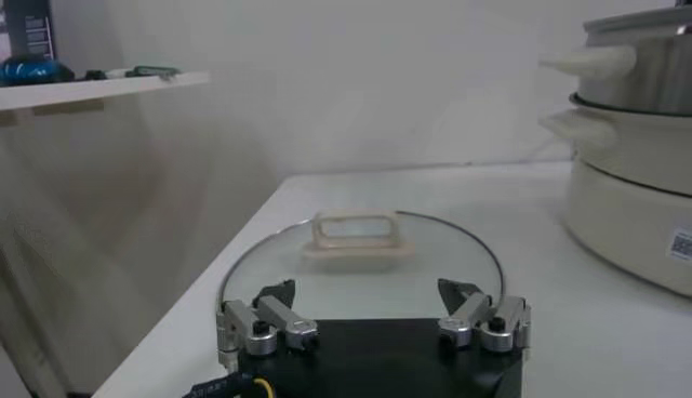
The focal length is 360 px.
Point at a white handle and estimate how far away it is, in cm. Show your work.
Pixel: (591, 63)
Opposite edges: (587, 48), (589, 78)
Span in the image = √((589 − 587)² + (78 − 48)²) = 30 px
True span ≈ 2.6 cm
Depth = focal length × true span / span in the image = 360 × 2.6 / 30 = 31.2 cm
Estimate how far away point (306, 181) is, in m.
0.670
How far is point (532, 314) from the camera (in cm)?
29.3
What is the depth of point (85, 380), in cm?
101.4
